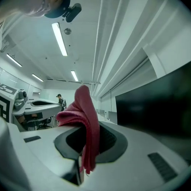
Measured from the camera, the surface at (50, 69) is 297 cm away.
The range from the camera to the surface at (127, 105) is 40 cm.
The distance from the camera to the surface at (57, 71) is 324 cm.
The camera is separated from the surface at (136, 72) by 87 cm.
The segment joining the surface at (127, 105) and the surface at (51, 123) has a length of 331 cm.
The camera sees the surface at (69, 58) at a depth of 231 cm.
